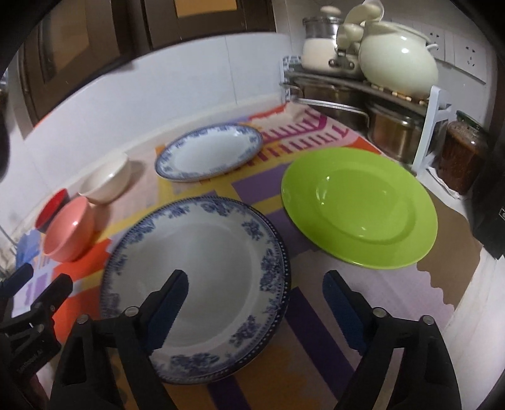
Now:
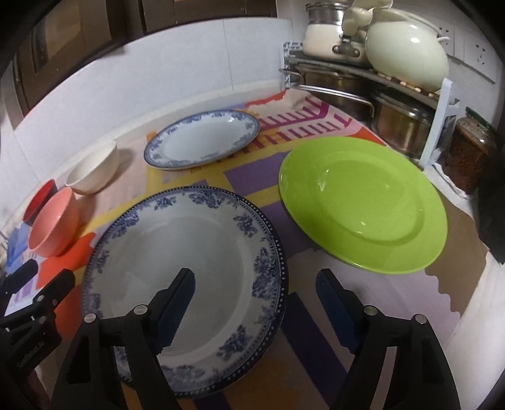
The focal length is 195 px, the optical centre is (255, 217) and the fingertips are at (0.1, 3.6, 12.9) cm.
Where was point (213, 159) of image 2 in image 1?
[221, 172]
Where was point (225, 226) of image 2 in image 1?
[235, 231]
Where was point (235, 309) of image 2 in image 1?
[246, 301]
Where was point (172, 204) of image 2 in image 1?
[186, 213]
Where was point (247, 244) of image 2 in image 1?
[254, 246]
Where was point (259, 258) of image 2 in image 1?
[265, 257]
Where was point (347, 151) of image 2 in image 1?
[345, 161]
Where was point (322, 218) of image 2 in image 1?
[321, 223]
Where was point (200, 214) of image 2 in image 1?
[212, 221]
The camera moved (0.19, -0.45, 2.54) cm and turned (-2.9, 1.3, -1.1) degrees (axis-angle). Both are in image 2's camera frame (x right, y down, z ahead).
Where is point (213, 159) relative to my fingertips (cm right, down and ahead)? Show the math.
Match in image 1: (221, 172)
Lens distortion: small
Corrected for the turn = (221, 172) rotated by (2.9, -1.3, 1.1) degrees = (217, 161)
Shift in x = 217 - 213 = 4 px, too small to triangulate
Depth ≈ 25.6 cm
Right of the camera ≈ -5.8 cm
Down from the camera ≈ -7.9 cm
From the fingertips = (right, down, depth) - fingertips = (-5.8, -7.9, 25.6) - (0.1, 3.6, 12.9) = (-5.9, -11.5, 12.7) cm
Between the fingers? no
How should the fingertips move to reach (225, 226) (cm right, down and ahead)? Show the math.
Match in image 1: (235, 231)
Lens distortion: small
Corrected for the turn = (235, 231) rotated by (2.9, -1.3, 1.1) degrees = (230, 221)
Shift in x = 230 - 225 = 5 px, too small to triangulate
Depth ≈ 18.6 cm
Right of the camera = (x - centre x) * depth / focal length = (225 - 255) * 18.6 / 195 = -2.9 cm
Down from the camera = (y - centre y) * depth / focal length = (226 - 217) * 18.6 / 195 = 0.9 cm
From the fingertips = (right, down, depth) - fingertips = (-2.9, 0.9, 18.6) - (0.1, 3.6, 12.9) = (-3.0, -2.7, 5.7) cm
Between the fingers? no
